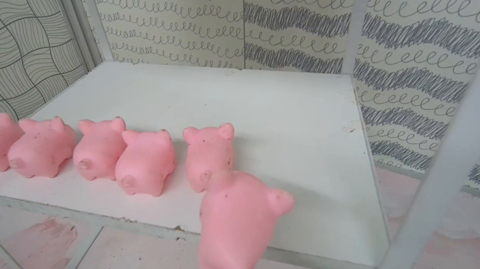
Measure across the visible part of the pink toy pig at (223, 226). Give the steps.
Physical span ≈ 2.6 cm
Endpoints: (200, 214), (265, 249)
Span in pixels = sqrt((265 - 200)^2 + (249 - 214)^2) = 74 px
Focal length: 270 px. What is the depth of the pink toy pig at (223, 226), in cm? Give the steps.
Distance from the camera = focal length * physical span / span in pixels = 270 * 2.6 / 74 = 9.5 cm
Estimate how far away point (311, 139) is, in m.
0.20
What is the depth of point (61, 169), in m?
0.19
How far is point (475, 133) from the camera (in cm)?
7.6
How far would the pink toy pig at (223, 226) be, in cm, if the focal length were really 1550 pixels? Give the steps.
Distance from the camera = focal length * physical span / span in pixels = 1550 * 2.6 / 74 = 54.5 cm
